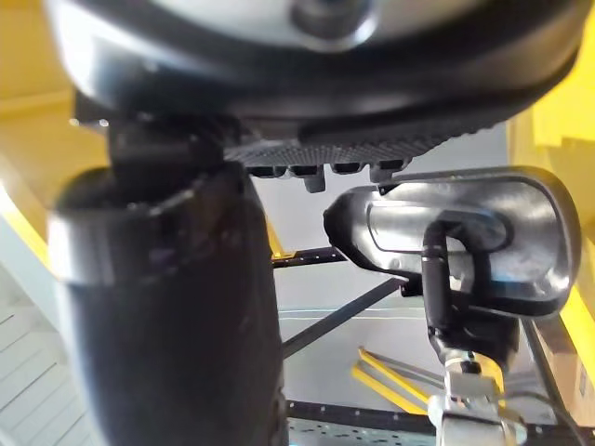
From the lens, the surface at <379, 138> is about 7 cm away.
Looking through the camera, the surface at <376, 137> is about 7 cm away.
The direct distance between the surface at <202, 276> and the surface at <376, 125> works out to 5 cm.
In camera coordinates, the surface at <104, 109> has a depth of 6 cm.
